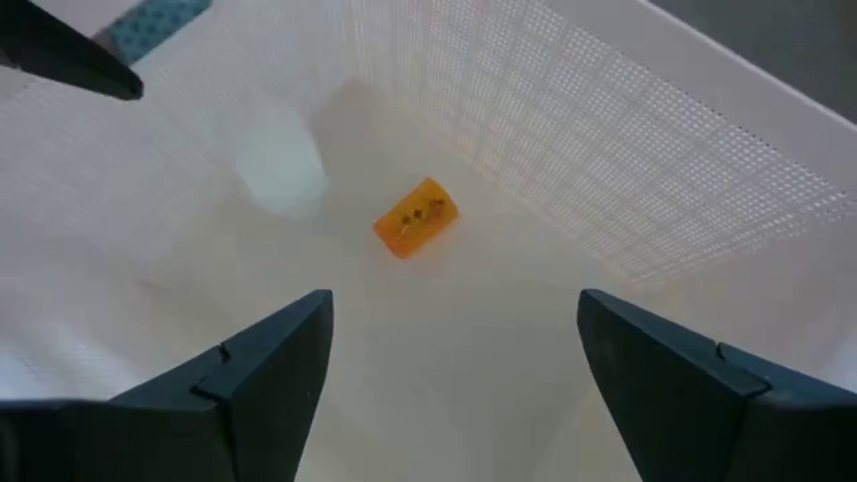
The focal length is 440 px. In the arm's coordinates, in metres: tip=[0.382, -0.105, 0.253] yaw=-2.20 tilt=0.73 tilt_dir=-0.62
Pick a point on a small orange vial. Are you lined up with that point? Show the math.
Small orange vial: at (415, 217)
Where the gripper would land if lowered straight down: (443, 379)
Error right in the picture ~ -0.023 m
Error up in the picture ~ 0.130 m
Picture right, in the arm's axes = (cos(yaw), sin(yaw)) = (cos(-2.20), sin(-2.20)) = (-0.589, -0.808)
Picture up, in the arm's axes = (-sin(yaw), cos(yaw)) = (0.808, -0.589)
Move = error right * picture right + error up * picture up = -0.023 * (-0.589, -0.808) + 0.130 * (0.808, -0.589) = (0.119, -0.058) m
Target = tip + move = (0.382, -0.105) + (0.119, -0.058) = (0.501, -0.163) m
Length of the move = sqrt(0.119**2 + (-0.058)**2) = 0.132 m
Lined up (within 0.02 m)? 0.132 >= 0.02, so no
